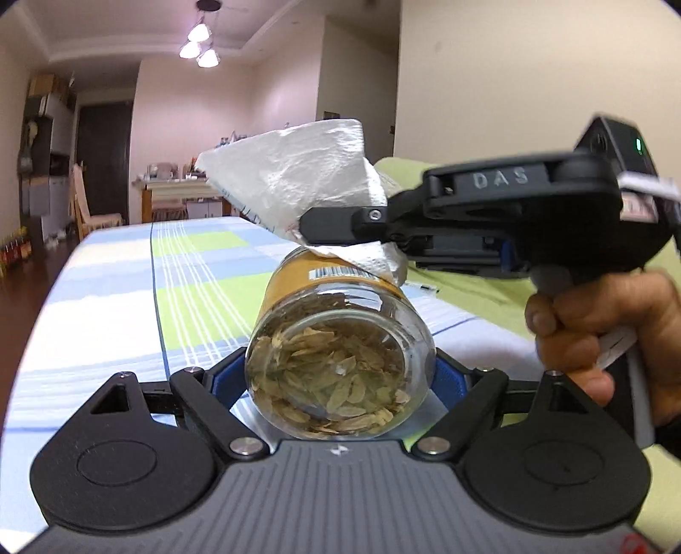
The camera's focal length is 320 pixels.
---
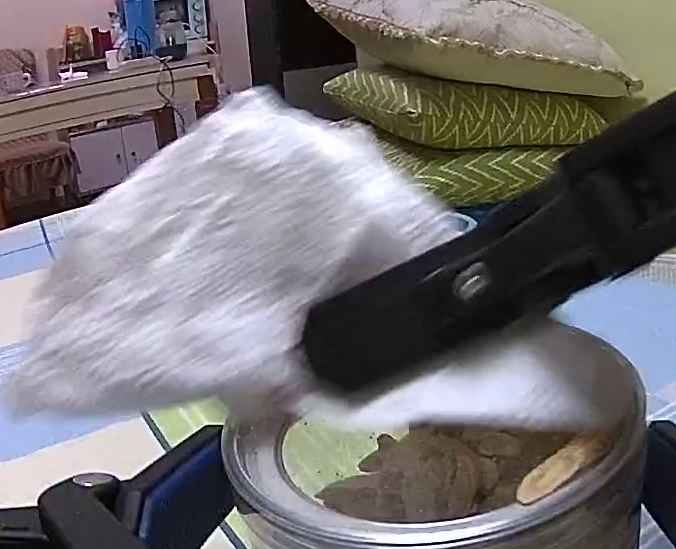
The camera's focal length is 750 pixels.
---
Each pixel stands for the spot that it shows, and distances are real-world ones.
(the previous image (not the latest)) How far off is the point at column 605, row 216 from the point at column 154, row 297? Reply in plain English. That's roughly 40 centimeters.
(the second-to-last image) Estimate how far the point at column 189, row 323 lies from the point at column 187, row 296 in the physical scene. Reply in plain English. Roughly 7 centimeters in a straight line.
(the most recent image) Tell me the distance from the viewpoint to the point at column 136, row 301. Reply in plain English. Depth: 13 centimeters.
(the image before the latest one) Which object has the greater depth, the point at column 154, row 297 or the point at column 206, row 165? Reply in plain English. The point at column 154, row 297, I'd say.
